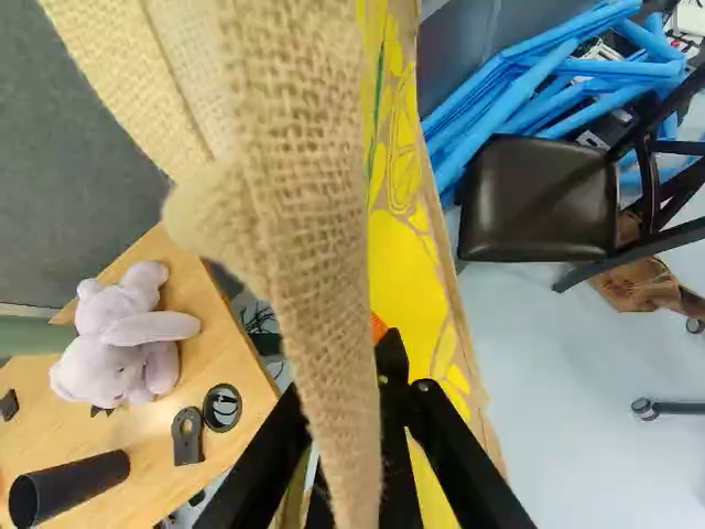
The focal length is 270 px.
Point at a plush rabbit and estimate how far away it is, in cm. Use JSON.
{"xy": [123, 355], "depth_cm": 46.9}
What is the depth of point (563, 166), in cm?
78.2
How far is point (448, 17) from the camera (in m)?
0.821
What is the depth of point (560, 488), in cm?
94.4
